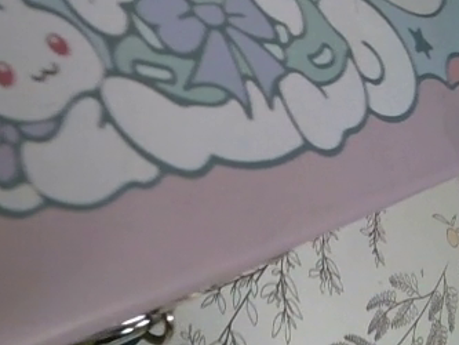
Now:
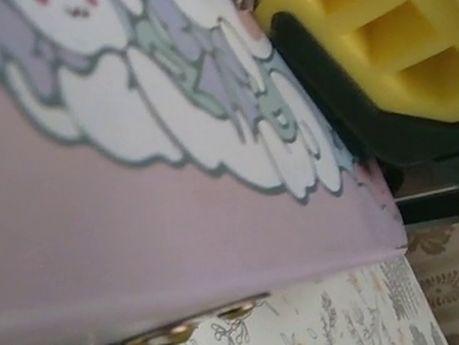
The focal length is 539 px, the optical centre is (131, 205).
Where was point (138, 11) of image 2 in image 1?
moved
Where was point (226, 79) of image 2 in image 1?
moved
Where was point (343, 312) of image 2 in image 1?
out of view
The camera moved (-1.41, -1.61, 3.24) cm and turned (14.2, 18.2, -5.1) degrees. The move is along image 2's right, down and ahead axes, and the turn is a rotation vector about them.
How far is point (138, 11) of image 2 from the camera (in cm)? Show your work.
In image 1: it moved, so can't triangulate
Depth ≈ 5.0 cm
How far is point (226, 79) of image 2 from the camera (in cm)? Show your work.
In image 1: it moved, so can't triangulate
Depth ≈ 6.1 cm
